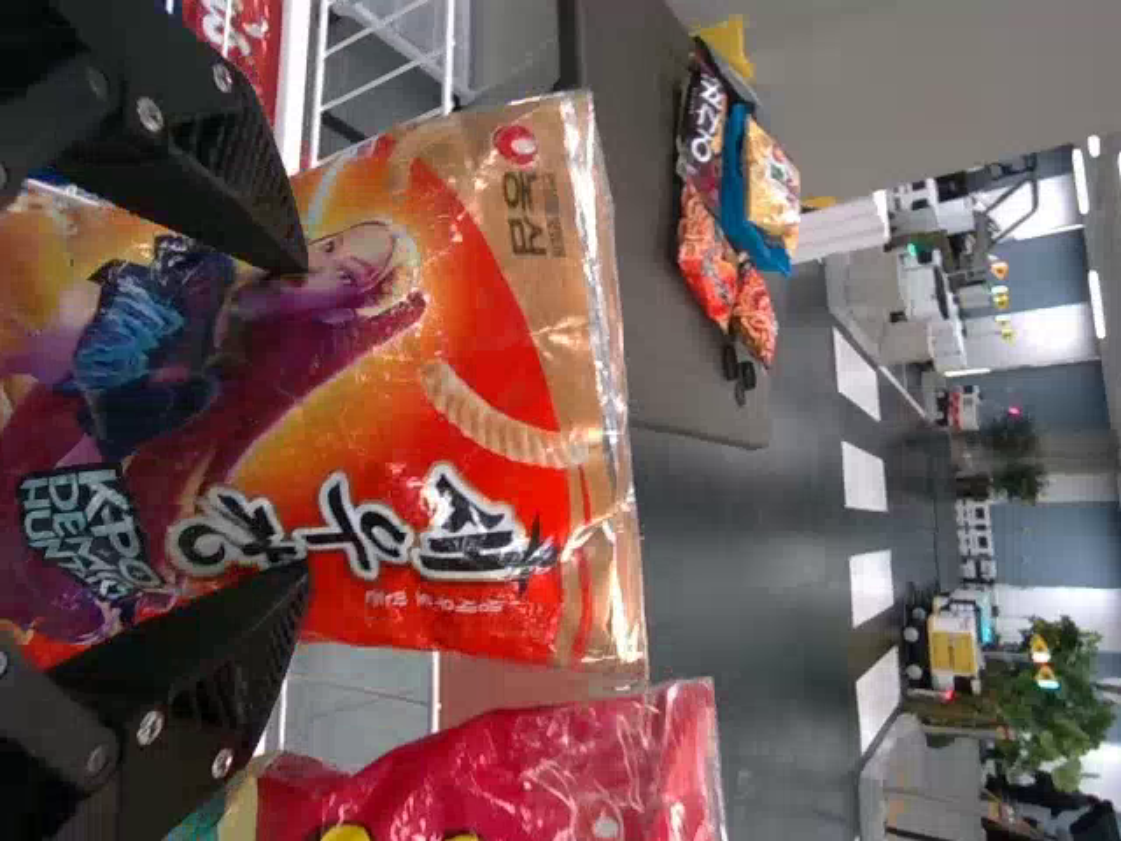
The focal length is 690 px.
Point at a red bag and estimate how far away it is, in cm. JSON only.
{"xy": [561, 771], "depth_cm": 17.2}
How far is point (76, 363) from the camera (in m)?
0.17
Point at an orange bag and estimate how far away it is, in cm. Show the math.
Position in the image: (500, 296)
Edges: (322, 167), (322, 638)
Size in pixels = 638 - 167 = 471 px
Actual size ≈ 11.7 cm
Depth = focal length * actual size / size in pixels = 690 * 11.7 / 471 = 17.1 cm
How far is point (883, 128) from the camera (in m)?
1.58
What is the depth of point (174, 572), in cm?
16.2
